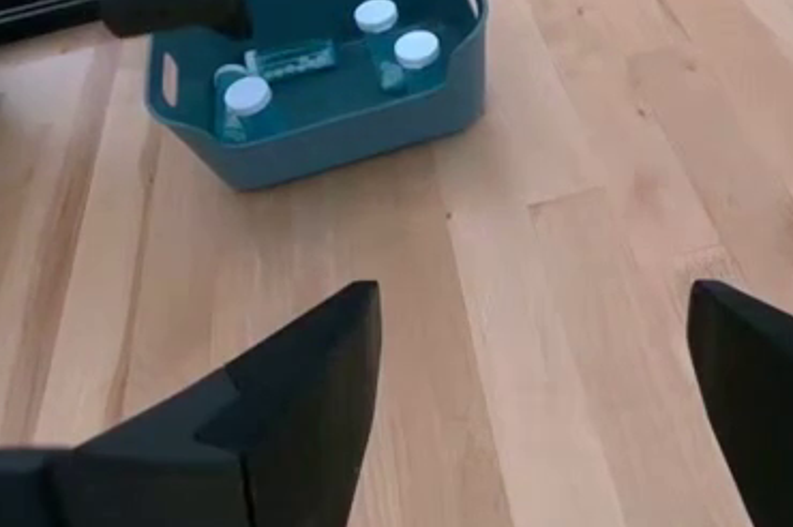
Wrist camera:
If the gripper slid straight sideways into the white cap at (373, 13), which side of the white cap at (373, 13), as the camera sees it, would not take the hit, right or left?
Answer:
Left
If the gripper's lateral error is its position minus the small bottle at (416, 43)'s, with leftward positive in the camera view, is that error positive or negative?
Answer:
Negative
